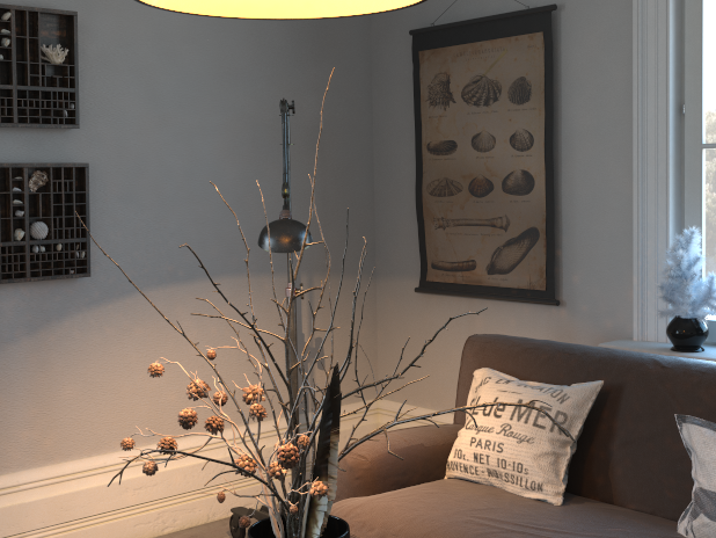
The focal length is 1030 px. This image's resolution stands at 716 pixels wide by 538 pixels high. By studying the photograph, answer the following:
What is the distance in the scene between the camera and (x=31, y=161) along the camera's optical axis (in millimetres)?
3679

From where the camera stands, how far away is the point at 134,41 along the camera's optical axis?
391cm

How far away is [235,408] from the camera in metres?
4.29

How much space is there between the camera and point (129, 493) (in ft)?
12.9

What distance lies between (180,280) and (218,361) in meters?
0.38

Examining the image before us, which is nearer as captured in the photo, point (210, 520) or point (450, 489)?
point (450, 489)

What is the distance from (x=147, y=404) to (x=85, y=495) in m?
0.41

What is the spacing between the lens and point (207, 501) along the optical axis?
4177 millimetres

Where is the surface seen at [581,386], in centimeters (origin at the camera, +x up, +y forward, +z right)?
(-35, 301, 66)

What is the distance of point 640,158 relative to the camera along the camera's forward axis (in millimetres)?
3581

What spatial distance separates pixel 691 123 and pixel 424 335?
156cm

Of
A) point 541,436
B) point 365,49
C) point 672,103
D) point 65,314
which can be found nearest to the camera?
point 541,436

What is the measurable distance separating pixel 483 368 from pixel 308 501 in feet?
5.66

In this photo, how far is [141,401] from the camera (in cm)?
401

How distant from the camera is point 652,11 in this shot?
3.52 metres

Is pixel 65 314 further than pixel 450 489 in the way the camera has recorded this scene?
Yes

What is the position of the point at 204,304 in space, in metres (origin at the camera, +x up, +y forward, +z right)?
(-0.14, 4.17, -0.62)

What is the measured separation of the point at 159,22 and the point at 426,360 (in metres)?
1.81

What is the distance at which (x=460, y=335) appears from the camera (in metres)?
4.37

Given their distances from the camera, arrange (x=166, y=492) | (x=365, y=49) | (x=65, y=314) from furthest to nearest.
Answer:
(x=365, y=49)
(x=166, y=492)
(x=65, y=314)

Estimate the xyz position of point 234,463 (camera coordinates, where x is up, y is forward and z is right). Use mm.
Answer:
(-307, 1633, -195)

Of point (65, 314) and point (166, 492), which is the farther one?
point (166, 492)

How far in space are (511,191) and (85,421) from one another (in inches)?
72.9
